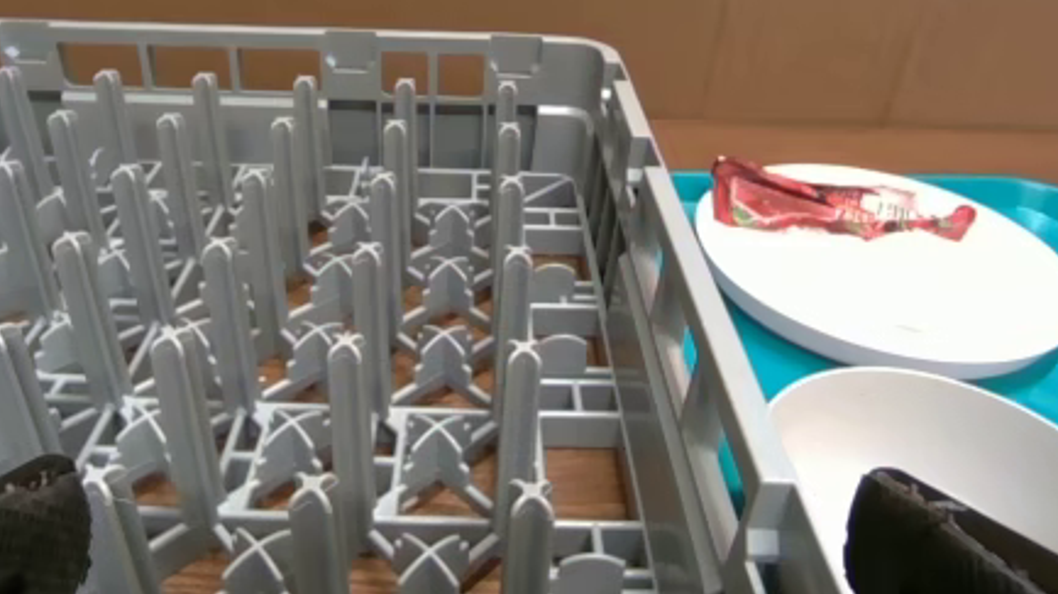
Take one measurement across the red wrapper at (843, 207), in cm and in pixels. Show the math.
True size ≈ 14.0 cm
Edges: (713, 189), (970, 226)
Size in pixels = √((970 − 713)² + (226 − 189)²) = 260 px
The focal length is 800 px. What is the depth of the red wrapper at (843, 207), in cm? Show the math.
Depth = focal length × true size / size in pixels = 800 × 14.0 / 260 = 43.1 cm
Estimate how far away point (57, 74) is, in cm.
46.5
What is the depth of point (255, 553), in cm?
23.5
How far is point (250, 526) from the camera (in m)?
0.267
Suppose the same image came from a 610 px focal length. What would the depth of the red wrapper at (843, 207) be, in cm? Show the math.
Depth = focal length × true size / size in pixels = 610 × 14.0 / 260 = 32.8 cm
